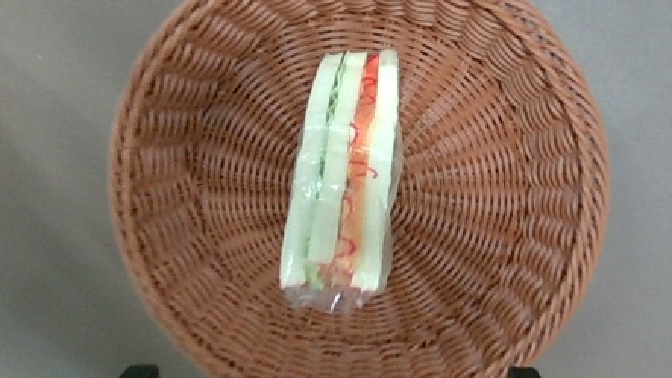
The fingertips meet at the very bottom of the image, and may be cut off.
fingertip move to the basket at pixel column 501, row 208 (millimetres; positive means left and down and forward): [-90, -2, 219]
